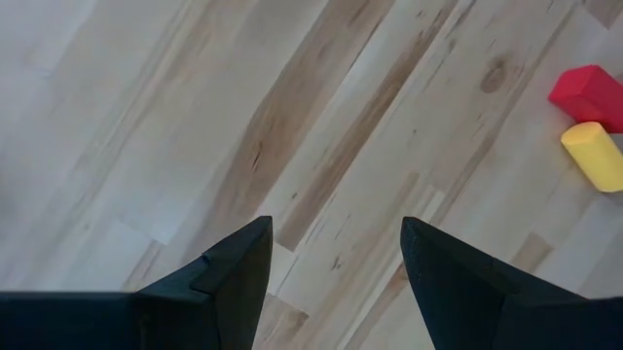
[request] Where should a robot be, right or left of the red bar block at column 587, row 92, to push it away from the side edge of the picture it's nearest?
[reply] right
[request] If the gripper swept sideways toward the yellow cylinder at column 587, row 141, which of its sides, right or left, would the gripper reach last, as seen from the camera?
[reply] right
